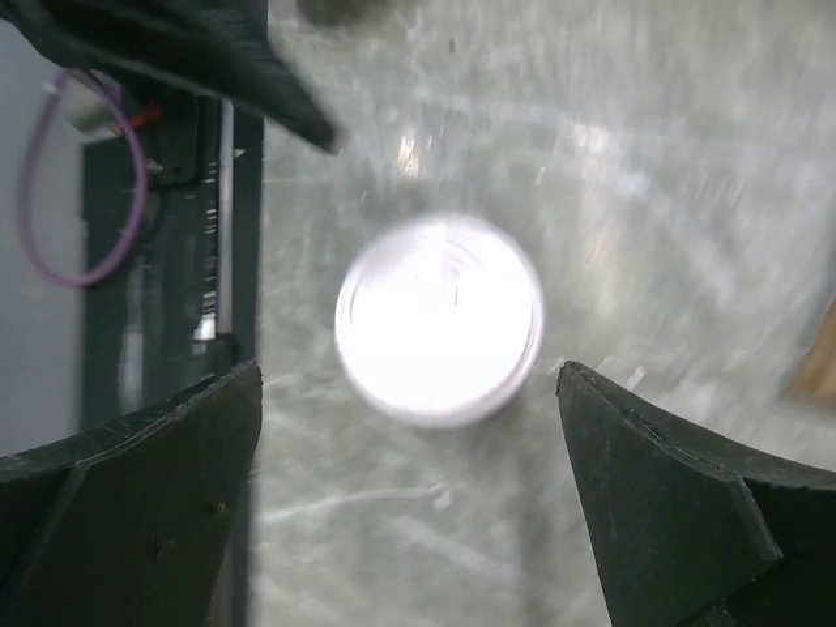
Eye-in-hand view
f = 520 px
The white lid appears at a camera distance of 21.3 centimeters.
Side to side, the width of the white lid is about 8.8 centimeters.
